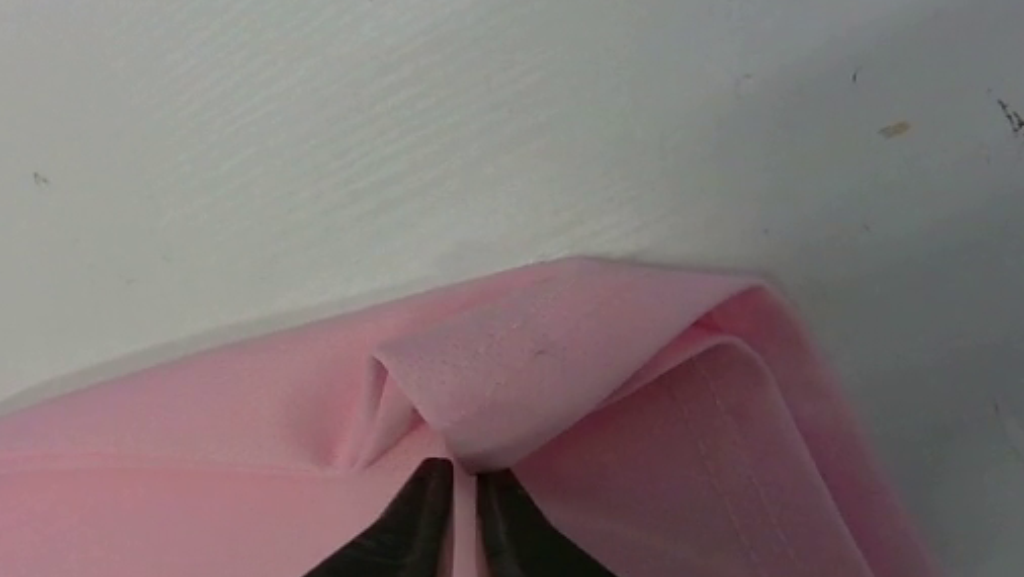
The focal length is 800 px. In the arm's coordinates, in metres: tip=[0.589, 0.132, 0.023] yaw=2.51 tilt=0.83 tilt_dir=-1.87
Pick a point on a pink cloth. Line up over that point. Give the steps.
Pink cloth: pixel (664, 409)
Where the gripper would land: (469, 454)
Offset right in the image ≈ 0.038 m
Offset up in the image ≈ 0.012 m
Image right, in the arm's axes = (cos(yaw), sin(yaw)) = (cos(2.51), sin(2.51)) = (-0.807, 0.590)
Image up, in the arm's axes = (-sin(yaw), cos(yaw)) = (-0.590, -0.807)
Move = offset right × image right + offset up × image up = 0.038 × (-0.807, 0.590) + 0.012 × (-0.590, -0.807) = (-0.038, 0.013) m
New position = tip + move = (0.589, 0.132) + (-0.038, 0.013) = (0.551, 0.145) m
Length of the move = √((-0.038)² + 0.013²) = 0.040 m
Lined up before moving (within 0.02 m)? 0.040 ≥ 0.02, so no
